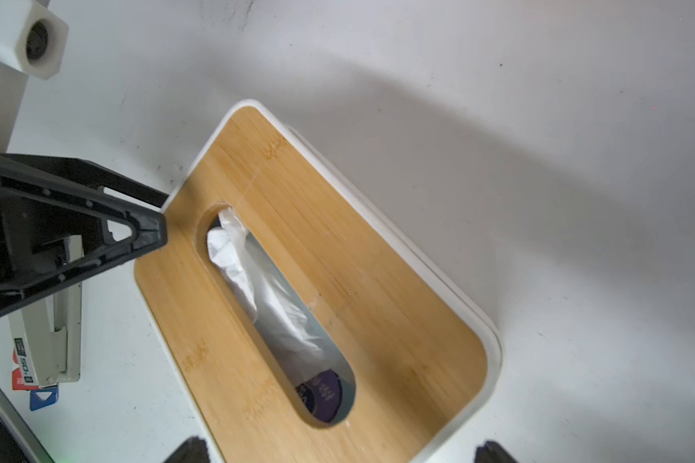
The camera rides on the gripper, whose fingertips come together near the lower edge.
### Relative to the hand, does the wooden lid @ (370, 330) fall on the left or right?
Easy: right.

